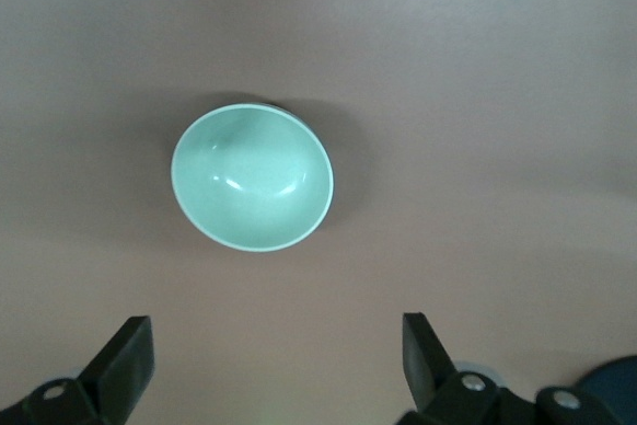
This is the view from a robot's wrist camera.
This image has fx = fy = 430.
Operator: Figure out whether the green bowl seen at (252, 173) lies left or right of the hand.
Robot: left
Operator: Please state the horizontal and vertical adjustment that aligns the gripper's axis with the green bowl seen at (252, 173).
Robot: 39 millimetres left, 23 millimetres up
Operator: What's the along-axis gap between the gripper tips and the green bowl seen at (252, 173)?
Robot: 246 millimetres
